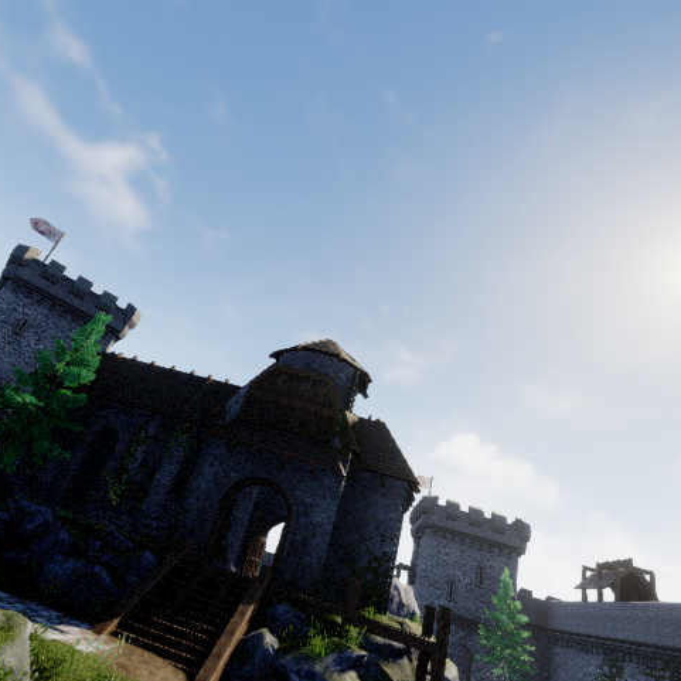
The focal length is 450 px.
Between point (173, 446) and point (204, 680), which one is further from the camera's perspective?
point (173, 446)

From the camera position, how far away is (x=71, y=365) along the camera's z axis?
21301mm

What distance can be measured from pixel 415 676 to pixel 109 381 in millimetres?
20386

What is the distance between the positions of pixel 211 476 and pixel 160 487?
4323mm

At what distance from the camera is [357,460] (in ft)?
67.4

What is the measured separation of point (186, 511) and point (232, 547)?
8.30 metres

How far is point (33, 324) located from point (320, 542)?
1332 inches

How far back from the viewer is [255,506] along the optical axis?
29438mm

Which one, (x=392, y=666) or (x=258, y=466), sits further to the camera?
(x=258, y=466)

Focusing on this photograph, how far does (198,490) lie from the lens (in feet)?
62.9

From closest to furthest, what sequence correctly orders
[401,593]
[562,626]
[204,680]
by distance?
[204,680] → [401,593] → [562,626]

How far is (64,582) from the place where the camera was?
13.0 m

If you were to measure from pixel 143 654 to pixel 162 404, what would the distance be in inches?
577

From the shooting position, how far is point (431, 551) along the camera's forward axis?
50367mm

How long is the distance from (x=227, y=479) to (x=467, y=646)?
132 ft

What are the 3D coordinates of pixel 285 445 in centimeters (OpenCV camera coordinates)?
(-245, 462, 1966)

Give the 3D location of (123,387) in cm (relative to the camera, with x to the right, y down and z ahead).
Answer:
(-1219, 272, 2492)

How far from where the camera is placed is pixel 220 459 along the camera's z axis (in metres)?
19.8

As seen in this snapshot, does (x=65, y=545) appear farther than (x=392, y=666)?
No

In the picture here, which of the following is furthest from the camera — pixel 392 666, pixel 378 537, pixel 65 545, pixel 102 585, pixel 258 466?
pixel 378 537

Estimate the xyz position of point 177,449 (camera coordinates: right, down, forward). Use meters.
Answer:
(-8.32, 5.63, 22.78)

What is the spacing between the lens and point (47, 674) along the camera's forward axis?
8490 mm

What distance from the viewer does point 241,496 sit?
27.0 meters
